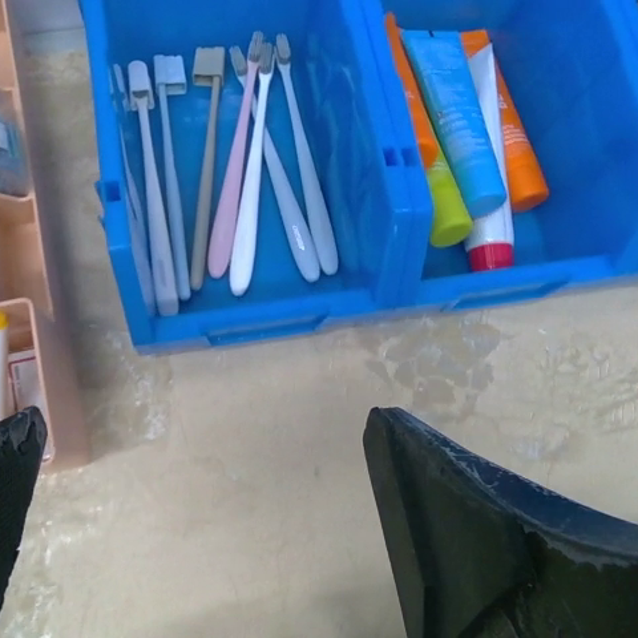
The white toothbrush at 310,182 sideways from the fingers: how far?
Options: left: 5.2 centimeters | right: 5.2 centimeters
right: 5.2 centimeters

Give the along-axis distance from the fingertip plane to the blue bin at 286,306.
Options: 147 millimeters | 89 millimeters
147 millimeters

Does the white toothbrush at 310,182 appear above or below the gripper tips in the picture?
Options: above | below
above

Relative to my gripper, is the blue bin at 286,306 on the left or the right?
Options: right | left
right

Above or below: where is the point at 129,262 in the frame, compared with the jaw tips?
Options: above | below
above

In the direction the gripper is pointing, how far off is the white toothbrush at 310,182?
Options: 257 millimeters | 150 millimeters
257 millimeters

